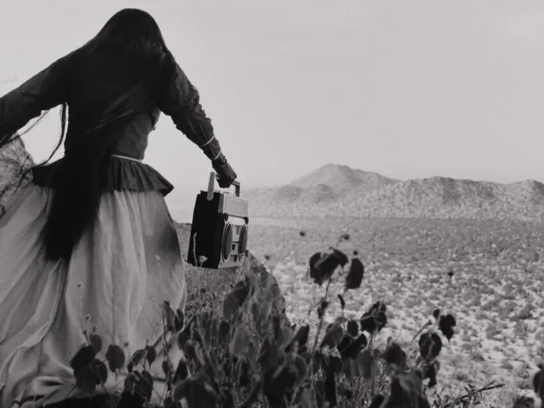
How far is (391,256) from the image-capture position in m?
21.7

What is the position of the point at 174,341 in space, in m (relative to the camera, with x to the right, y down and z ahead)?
(-0.46, 0.65, 2.78)

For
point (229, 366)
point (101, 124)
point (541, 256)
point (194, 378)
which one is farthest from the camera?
point (541, 256)

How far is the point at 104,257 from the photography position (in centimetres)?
293

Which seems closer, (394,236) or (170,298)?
(170,298)

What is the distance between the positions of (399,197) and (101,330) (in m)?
50.4

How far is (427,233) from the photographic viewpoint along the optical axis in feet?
95.3

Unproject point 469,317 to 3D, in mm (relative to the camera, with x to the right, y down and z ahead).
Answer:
(3966, 2276, 11913)

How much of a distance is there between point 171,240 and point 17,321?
0.89 meters

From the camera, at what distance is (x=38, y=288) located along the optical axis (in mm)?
2937

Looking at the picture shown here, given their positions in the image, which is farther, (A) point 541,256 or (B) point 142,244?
(A) point 541,256

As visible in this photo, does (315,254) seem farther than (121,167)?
No

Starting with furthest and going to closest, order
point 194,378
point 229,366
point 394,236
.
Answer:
point 394,236 > point 229,366 > point 194,378

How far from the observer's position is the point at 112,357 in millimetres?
1431

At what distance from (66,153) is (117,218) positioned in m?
0.47

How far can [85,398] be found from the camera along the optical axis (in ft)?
8.34

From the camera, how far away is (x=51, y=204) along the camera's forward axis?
3.10m

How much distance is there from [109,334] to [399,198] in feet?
165

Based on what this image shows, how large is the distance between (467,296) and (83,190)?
41.7 ft

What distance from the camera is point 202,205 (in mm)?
3285

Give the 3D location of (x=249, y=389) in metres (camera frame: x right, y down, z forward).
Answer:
(-0.06, 0.49, 1.53)

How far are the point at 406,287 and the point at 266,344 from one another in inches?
569

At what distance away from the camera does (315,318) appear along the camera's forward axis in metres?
8.34
